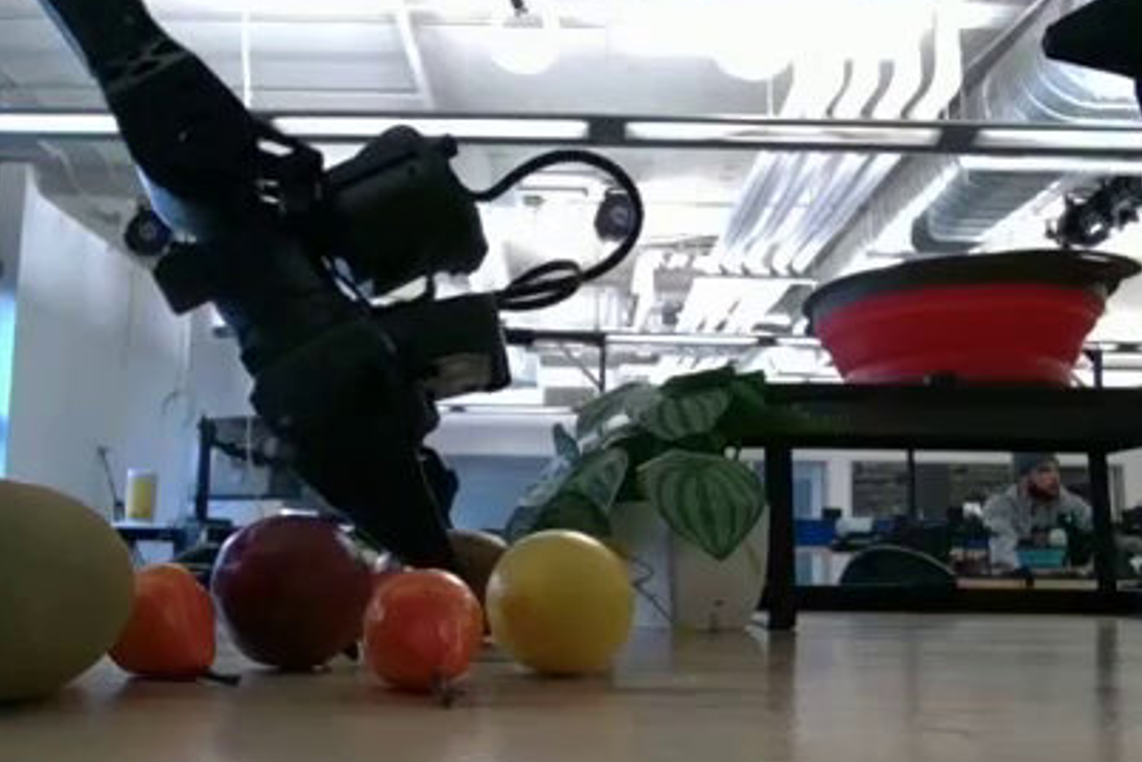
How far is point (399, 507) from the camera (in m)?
0.371
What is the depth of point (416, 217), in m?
0.449
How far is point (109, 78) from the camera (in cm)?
42.1
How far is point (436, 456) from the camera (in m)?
0.502
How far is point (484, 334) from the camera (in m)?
0.418
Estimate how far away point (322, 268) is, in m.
0.438
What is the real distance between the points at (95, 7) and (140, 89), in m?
0.050
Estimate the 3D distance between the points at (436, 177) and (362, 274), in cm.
6.0
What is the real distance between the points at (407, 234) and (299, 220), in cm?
5.4
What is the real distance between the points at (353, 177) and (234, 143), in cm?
6.1
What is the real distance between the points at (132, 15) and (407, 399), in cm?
24.3
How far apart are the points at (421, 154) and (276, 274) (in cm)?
9.8
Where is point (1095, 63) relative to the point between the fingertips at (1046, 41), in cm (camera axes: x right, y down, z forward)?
2.1, 1.0, 0.0
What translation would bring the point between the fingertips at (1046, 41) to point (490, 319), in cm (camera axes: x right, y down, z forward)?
-24.2, 11.7, 2.1
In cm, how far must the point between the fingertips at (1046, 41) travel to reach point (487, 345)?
27.5
